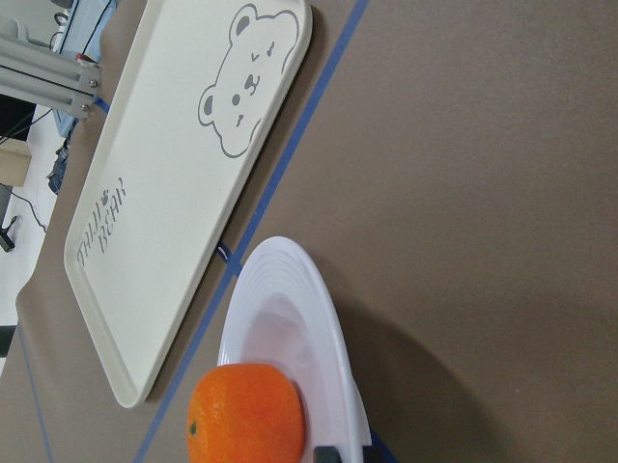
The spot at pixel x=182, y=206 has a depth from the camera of 39.1 cm.
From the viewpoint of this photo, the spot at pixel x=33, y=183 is 108.9 cm away.
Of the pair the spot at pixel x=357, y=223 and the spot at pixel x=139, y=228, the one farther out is the spot at pixel x=139, y=228.
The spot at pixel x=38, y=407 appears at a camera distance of 58.8 cm.
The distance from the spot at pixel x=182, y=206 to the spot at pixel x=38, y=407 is 40.6 cm.
